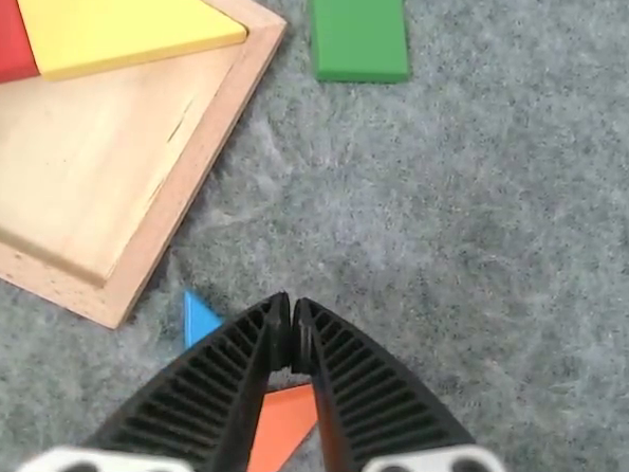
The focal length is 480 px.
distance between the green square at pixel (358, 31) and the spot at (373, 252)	3.3in
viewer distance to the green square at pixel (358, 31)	7.0in
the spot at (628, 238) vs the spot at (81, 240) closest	the spot at (81, 240)
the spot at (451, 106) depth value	7.6in
